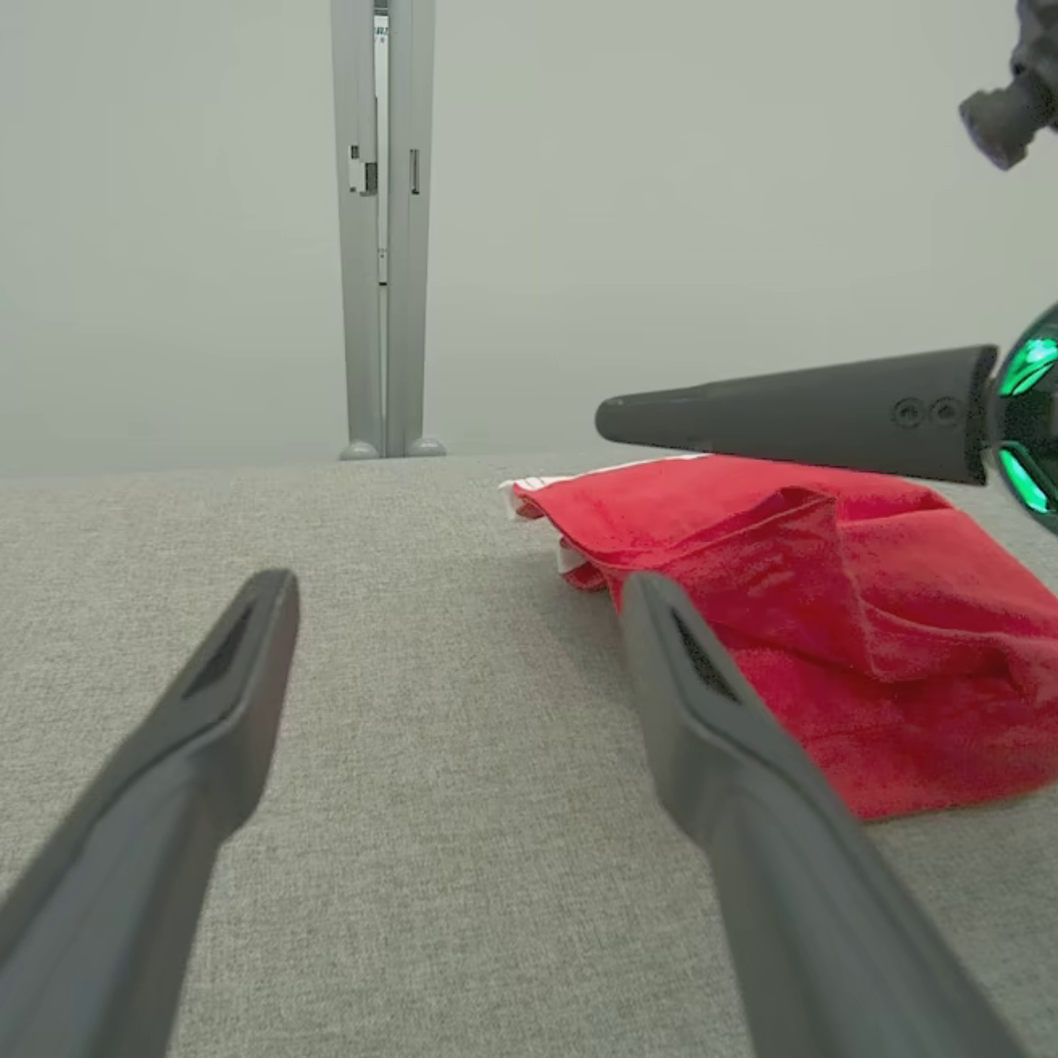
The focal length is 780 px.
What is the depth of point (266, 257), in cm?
67.4
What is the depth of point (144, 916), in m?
0.062
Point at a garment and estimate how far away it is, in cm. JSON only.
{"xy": [905, 645], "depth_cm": 23.3}
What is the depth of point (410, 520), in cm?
37.6
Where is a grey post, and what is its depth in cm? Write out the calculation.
Pixel: (381, 228)
Edge pixels: (341, 229), (430, 228)
Span in the image = sqrt((430 - 341)**2 + (229 - 228)**2) = 89 px
Actual span ~ 7.7 cm
Distance from the camera = focal length * actual span / span in the image = 780 * 7.7 / 89 = 67.5 cm
